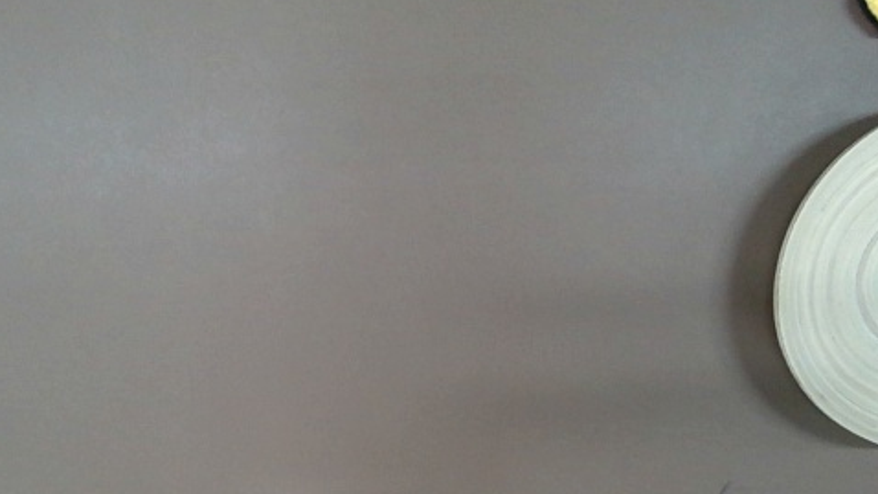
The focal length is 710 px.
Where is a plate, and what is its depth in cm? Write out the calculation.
Pixel: (873, 303)
Edges: (860, 140), (860, 436)
Apparent span = 436 - 140 = 296 px
Physical span ~ 25.4 cm
Distance = focal length * physical span / apparent span = 710 * 25.4 / 296 = 60.9 cm
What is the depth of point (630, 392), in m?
0.650
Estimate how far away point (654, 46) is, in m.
0.595
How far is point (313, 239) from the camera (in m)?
0.628
